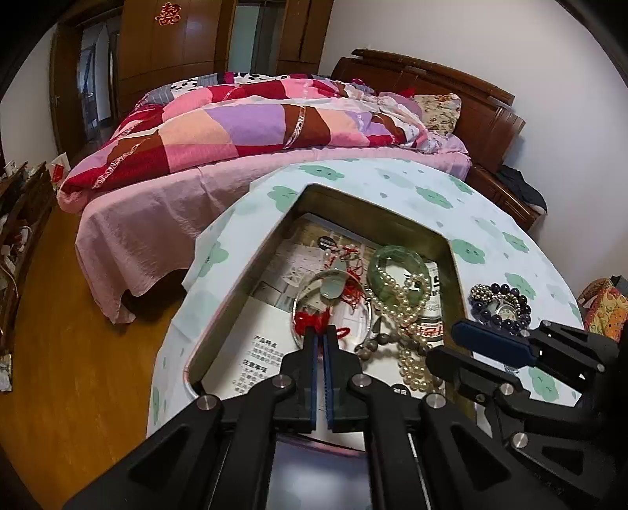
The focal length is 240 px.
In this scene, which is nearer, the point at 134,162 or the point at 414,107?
the point at 134,162

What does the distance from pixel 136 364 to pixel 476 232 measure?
1.008 metres

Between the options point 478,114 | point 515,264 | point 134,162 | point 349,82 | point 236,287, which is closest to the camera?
point 236,287

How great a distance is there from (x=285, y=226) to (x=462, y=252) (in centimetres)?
23.5

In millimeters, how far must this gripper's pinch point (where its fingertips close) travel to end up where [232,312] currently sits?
50

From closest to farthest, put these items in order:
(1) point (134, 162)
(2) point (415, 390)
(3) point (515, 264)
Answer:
1. (2) point (415, 390)
2. (3) point (515, 264)
3. (1) point (134, 162)

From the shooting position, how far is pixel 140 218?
1.715 ft

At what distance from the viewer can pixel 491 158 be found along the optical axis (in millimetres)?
1127

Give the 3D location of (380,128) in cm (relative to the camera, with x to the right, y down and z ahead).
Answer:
(29.4, -65.2, 94.5)

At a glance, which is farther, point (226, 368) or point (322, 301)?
point (322, 301)

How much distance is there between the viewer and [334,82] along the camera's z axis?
112.8cm

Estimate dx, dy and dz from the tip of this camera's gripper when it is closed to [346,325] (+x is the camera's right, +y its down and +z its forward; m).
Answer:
(0.022, 0.006, 0.042)

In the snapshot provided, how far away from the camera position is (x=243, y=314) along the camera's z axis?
156 millimetres

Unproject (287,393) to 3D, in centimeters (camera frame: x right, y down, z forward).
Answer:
(-1.0, 4.1, 7.3)

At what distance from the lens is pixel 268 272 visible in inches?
7.38

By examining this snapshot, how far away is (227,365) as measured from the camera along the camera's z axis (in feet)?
0.423

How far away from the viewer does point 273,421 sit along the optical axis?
0.207ft

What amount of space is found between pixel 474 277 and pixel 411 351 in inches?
6.36

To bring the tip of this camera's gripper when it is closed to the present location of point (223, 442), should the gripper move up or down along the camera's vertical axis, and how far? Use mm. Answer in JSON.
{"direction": "down", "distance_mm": 20}

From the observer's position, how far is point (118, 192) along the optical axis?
0.466 metres

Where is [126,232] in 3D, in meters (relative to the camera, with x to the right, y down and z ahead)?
(-0.534, -0.105, 0.516)

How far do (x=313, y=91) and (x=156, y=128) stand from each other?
2.437 ft

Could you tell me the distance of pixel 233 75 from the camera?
1.352 metres

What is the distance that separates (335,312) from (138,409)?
0.810 metres

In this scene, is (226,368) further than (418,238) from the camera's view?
No

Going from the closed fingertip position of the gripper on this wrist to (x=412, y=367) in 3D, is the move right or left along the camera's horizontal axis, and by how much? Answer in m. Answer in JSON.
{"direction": "right", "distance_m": 0.068}

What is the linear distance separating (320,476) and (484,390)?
9.6 cm
